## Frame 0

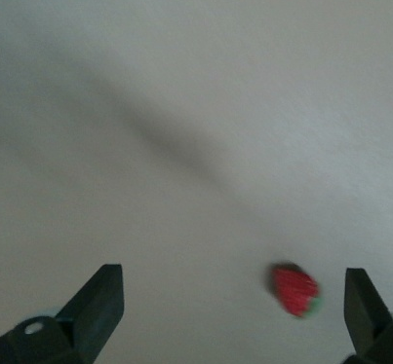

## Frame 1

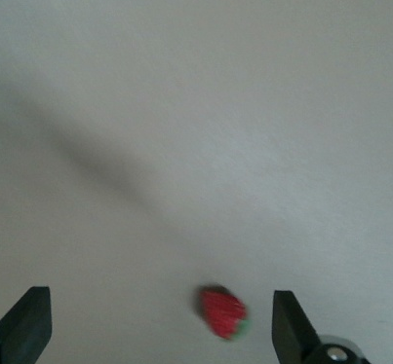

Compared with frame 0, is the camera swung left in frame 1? no
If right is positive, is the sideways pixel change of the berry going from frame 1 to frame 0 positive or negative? positive
